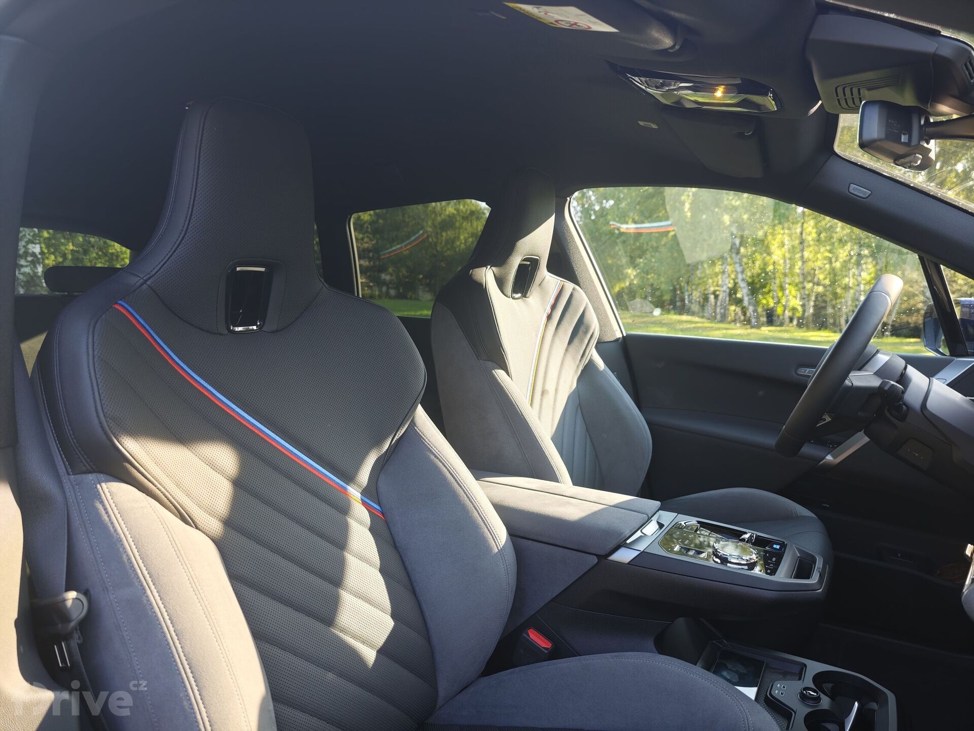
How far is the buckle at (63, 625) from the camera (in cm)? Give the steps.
Edges: (63, 592), (63, 671)
Physical span ≈ 7.7 cm
Span in pixels = 671 - 592 = 79 px
Focal length ≈ 650 px
Distance = focal length · physical span / span in pixels = 650 · 7.7 / 79 = 63.4 cm
